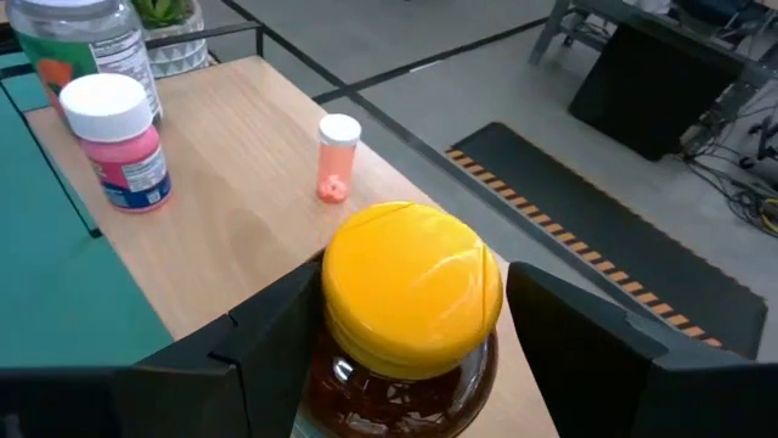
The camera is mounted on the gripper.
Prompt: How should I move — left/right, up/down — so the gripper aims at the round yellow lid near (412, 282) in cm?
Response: 0 centimetres left; 1 centimetre up

